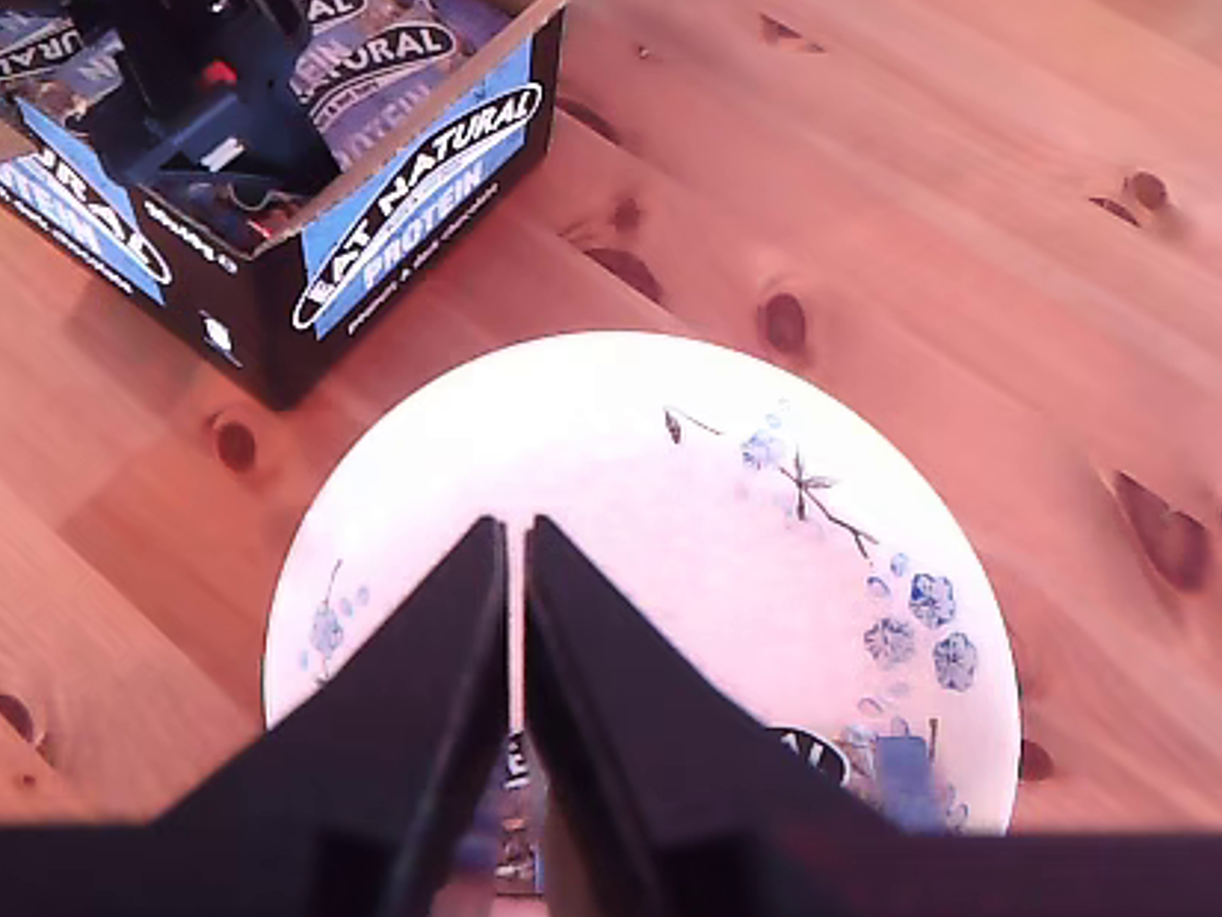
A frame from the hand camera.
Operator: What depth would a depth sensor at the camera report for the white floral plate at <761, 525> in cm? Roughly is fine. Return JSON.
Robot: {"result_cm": 40}
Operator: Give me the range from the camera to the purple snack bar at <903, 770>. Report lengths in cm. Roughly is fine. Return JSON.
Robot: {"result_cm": 35}
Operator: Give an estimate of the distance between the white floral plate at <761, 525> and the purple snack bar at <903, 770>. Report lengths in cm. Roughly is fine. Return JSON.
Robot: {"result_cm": 8}
